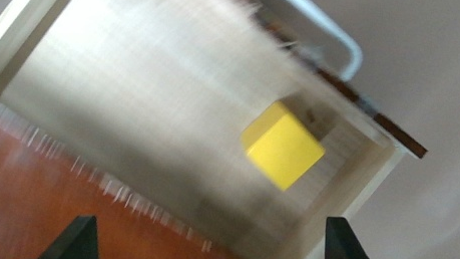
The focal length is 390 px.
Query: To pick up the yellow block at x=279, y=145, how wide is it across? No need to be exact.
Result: Probably around 6cm.
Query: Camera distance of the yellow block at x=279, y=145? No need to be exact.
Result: The yellow block at x=279, y=145 sits about 32cm away.
